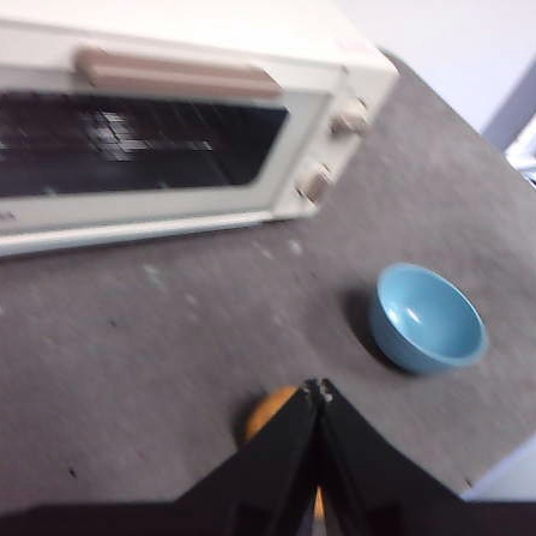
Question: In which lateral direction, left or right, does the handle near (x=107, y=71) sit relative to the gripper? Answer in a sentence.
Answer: To bring the tool in line with the handle near (x=107, y=71), nudge it left.

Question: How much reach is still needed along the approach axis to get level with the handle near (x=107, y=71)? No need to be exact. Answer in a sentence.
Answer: The fingertips would draw level with the handle near (x=107, y=71) after a forward move of 22cm.

